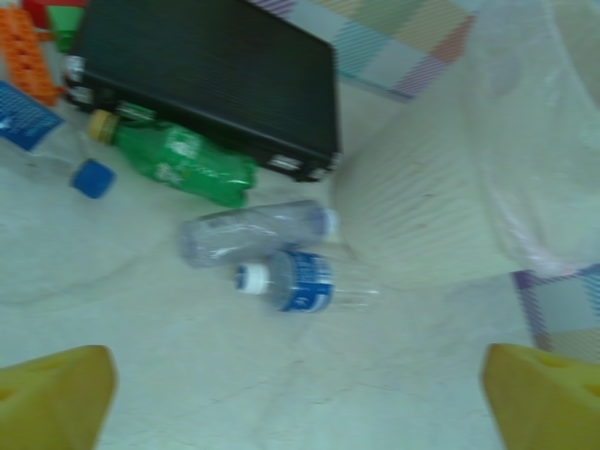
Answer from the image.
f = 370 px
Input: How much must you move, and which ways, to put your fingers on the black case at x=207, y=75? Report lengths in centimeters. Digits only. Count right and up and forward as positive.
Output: [-9.2, 4.6, 34.9]
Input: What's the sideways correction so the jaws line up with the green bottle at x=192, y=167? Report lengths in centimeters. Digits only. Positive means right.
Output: -9.8
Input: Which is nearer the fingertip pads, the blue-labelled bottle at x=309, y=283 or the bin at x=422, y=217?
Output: blue-labelled bottle
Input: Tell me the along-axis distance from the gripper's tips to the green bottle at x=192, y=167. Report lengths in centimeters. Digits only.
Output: 27.4
